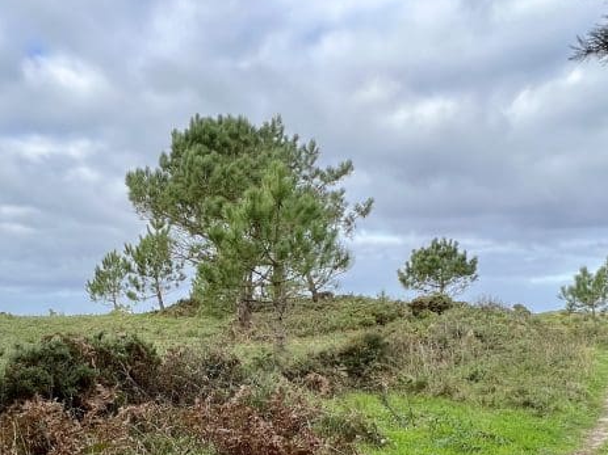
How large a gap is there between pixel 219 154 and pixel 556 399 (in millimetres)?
15926

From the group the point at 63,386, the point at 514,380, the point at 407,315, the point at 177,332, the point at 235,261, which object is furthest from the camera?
the point at 407,315

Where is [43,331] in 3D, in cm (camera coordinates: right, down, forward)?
(-924, 370, 1800)

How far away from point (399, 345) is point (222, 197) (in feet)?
28.7

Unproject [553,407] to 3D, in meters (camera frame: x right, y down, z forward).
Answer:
(4.35, 3.41, 10.81)

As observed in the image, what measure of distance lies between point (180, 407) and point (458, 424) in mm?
4187

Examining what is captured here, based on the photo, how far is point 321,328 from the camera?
74.9ft

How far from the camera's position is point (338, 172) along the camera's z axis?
2652 centimetres

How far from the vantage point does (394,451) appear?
22.3ft

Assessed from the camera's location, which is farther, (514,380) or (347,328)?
(347,328)

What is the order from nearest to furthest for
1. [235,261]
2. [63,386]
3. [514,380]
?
1. [63,386]
2. [514,380]
3. [235,261]

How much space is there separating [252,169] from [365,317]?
25.6ft

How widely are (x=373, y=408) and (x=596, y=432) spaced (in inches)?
137

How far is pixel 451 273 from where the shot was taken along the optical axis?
3157 centimetres

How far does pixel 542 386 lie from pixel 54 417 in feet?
34.5

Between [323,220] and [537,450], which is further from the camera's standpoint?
[323,220]

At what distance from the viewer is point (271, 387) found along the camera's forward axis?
8964mm

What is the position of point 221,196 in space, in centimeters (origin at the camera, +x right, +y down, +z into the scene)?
(-332, -96, 2102)

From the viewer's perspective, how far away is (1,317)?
23.6 m

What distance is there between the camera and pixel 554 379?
13.7 meters

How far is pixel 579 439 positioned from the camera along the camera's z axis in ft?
29.2

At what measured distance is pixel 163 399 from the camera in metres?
7.83
